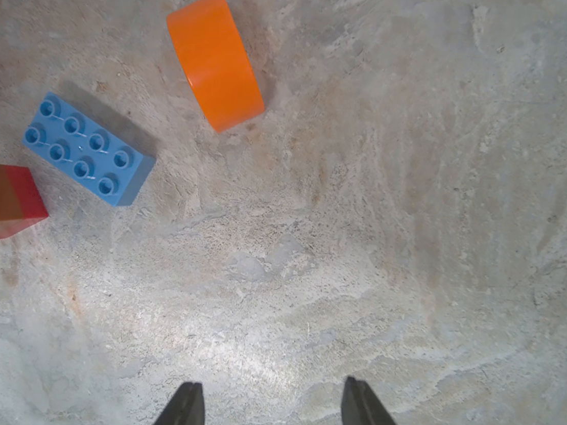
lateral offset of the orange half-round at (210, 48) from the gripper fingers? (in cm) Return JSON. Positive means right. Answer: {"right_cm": -3.2}
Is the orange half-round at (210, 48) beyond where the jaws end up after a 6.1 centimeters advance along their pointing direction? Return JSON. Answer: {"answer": true}
